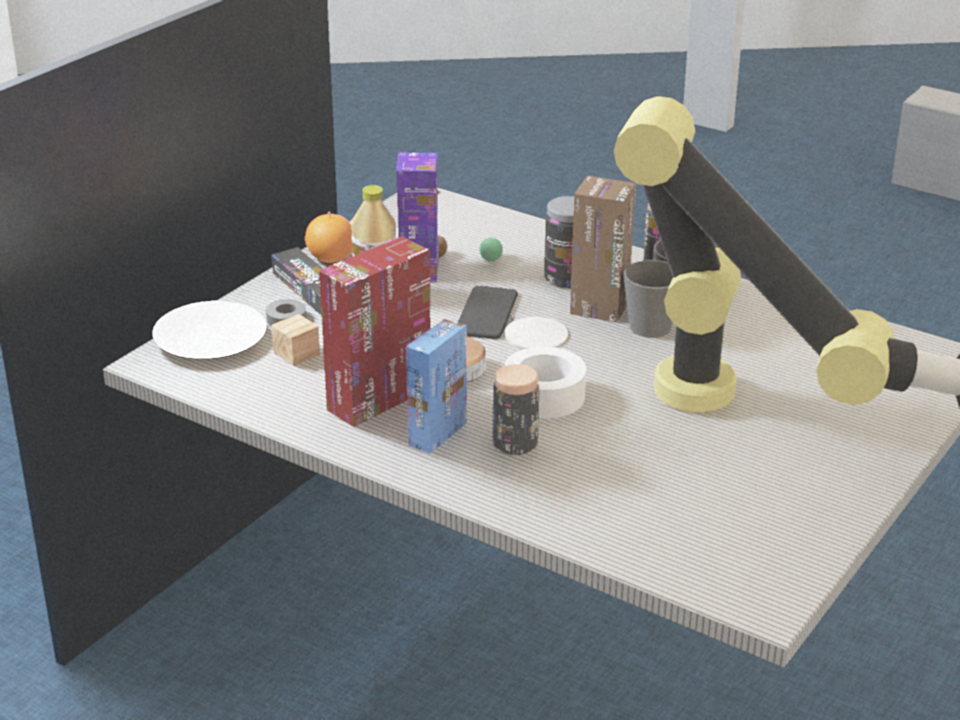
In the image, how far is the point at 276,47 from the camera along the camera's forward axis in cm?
281.3

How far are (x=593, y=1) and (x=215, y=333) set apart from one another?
311.9 centimetres

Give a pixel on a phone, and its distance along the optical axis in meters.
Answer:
[487, 311], 2.524 meters

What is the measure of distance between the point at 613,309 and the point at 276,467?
0.965 meters

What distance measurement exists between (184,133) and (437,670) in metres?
1.013

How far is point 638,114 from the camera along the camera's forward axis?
2148 mm

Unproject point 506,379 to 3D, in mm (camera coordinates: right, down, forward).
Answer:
(35, 26, 2156)

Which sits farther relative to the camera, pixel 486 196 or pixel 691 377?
pixel 486 196

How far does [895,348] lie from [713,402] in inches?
11.69

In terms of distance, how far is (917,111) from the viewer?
4.380m

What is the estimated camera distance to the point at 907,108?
14.411 feet

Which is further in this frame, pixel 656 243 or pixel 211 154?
pixel 211 154

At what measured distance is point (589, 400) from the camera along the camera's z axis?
2.322 m

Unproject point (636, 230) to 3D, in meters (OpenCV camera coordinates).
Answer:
(0.412, -0.341, 4.270)

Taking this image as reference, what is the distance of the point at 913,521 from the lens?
3.193 meters

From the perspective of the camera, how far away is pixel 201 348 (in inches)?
95.80

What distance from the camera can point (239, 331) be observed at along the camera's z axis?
2.477 m

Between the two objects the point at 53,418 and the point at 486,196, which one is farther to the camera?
the point at 486,196
